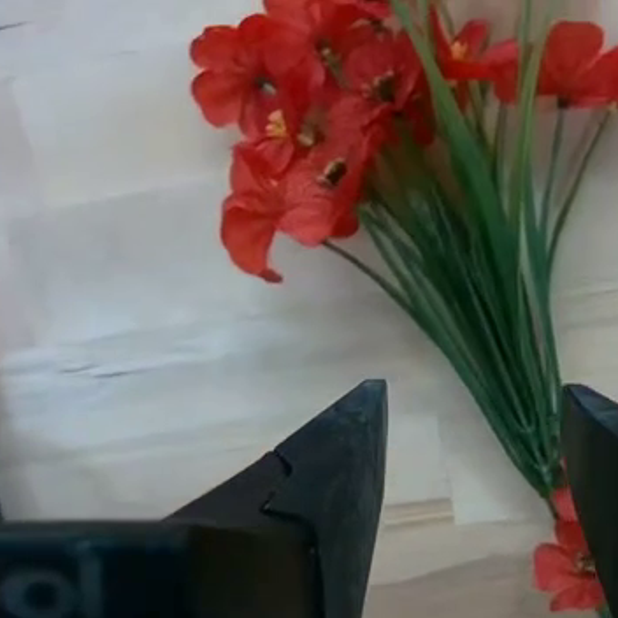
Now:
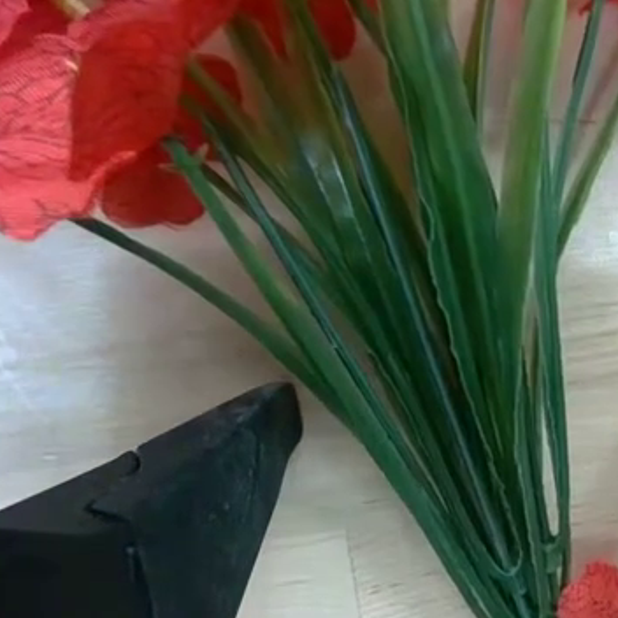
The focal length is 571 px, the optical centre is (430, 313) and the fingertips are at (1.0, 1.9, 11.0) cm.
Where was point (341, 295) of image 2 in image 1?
[434, 274]
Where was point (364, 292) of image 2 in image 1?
[446, 272]
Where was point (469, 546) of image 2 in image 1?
[505, 416]
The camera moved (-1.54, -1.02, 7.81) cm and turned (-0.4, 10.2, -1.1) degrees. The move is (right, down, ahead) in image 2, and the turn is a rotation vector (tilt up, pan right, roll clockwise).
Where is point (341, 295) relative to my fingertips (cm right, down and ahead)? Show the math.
Match in image 1: (434, 274)
Lens distortion: small
With the camera's turn undone = (434, 274) rotated by (0.4, -10.2, 1.1) degrees = (332, 268)
Disparity in y = 268 - 295 = -27 px
Pixels from centre = 268 - 313 = -45 px
Depth = (focal length · move down - pixels from centre · move ahead) / disparity = (571 · (-1.02) - (-45) · 7.81) / (-27) = (-582.42 - (-351.45)) / (-27) = -230.97 / (-27) = 8.6 cm
Right of the camera = (x - centre x) · depth / focal length = (341 - 430) · 8.6 / 571 = -1.3 cm
Down from the camera = (y - centre y) · depth / focal length = (295 - 313) · 8.6 / 571 = -0.3 cm
Offset = (right, down, depth) - fingertips = (-1.3, -0.3, 8.6) - (1.0, 1.9, 11.0) = (-2.3, -2.2, -2.4) cm
Would the fingertips close on that exact spot? no
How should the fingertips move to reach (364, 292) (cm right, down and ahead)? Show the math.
Match in image 1: (446, 272)
Lens distortion: small
With the camera's turn undone = (446, 272) rotated by (0.4, -10.2, 1.1) degrees = (345, 267)
Disparity in y = 267 - 292 = -25 px
Pixels from centre = 267 - 313 = -46 px
Depth = (focal length · move down - pixels from centre · move ahead) / disparity = (571 · (-1.02) - (-46) · 7.81) / (-25) = (-582.42 - (-359.26)) / (-25) = -223.16 / (-25) = 8.9 cm
Right of the camera = (x - centre x) · depth / focal length = (364 - 430) · 8.9 / 571 = -1.0 cm
Down from the camera = (y - centre y) · depth / focal length = (292 - 313) · 8.9 / 571 = -0.3 cm
Offset = (right, down, depth) - fingertips = (-1.0, -0.3, 8.9) - (1.0, 1.9, 11.0) = (-2.0, -2.2, -2.1) cm
Would the fingertips close on that exact spot? no
